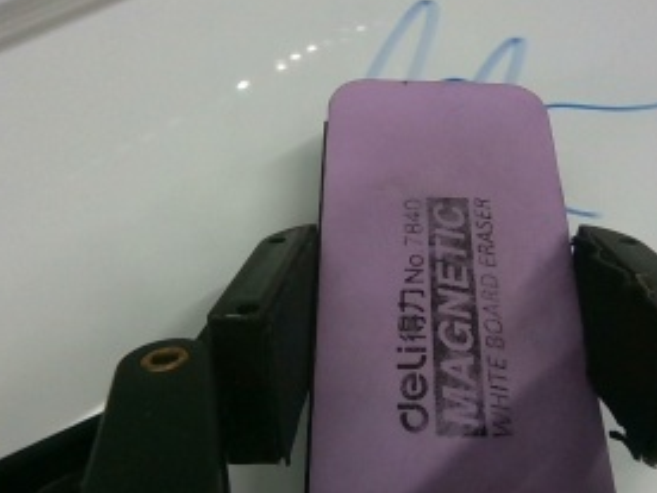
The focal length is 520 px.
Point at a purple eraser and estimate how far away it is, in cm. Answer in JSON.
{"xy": [458, 446], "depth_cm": 7.7}
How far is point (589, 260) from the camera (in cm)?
8.6
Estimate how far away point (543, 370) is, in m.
0.083
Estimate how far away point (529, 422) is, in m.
0.079
